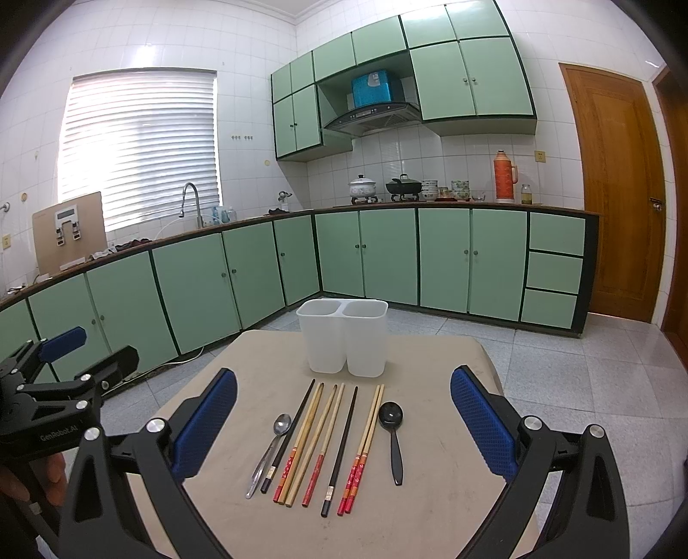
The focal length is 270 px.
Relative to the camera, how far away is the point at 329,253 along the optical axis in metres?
2.230

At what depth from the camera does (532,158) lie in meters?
1.417

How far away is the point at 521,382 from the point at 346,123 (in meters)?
2.131

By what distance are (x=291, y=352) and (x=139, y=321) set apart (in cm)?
122.6

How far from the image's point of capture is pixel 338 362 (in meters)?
0.466

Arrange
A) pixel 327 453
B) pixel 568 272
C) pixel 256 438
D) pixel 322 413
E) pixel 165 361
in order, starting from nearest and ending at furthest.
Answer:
pixel 327 453 → pixel 256 438 → pixel 322 413 → pixel 568 272 → pixel 165 361

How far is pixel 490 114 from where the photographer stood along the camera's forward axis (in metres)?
1.167

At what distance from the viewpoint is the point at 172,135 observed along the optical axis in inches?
59.89

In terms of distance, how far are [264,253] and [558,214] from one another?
76.69 inches

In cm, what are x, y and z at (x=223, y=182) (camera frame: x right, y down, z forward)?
(-105.7, -96.5, 200.1)

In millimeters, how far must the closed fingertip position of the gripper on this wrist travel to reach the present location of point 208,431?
73

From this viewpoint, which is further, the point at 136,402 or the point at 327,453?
the point at 136,402

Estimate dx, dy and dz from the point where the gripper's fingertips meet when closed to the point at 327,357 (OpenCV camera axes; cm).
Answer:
(-3.0, 7.8, 33.2)

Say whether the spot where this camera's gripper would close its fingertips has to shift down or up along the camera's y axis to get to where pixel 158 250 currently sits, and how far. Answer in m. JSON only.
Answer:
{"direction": "up", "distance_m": 0.282}

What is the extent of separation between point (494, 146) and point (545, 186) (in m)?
0.501

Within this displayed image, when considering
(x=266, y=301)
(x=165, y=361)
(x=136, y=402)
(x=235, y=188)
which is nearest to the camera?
(x=136, y=402)

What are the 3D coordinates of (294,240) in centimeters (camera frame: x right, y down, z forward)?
(-40.3, -42.2, 207.9)

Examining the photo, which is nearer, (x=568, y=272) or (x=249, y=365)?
(x=249, y=365)

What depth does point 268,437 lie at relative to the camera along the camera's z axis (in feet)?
1.074

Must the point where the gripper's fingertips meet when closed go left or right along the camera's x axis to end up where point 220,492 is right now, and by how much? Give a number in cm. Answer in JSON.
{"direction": "left", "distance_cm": 15.3}

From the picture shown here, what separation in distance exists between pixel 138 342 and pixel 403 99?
2.688 metres

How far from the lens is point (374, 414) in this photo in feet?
1.189

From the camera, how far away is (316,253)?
2.303 m

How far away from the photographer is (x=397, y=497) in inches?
8.82

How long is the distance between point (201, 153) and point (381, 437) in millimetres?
2366

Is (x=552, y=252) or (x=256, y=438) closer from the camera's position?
(x=256, y=438)

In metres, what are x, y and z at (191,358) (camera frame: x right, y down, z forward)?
(-0.992, 0.426, 1.478)
